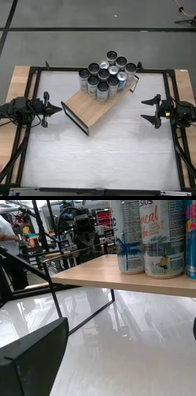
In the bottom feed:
Compared with the jaws, the cans at (188, 231) are off to the right.
The camera depth at the cans at (188, 231) is 20.5 cm.
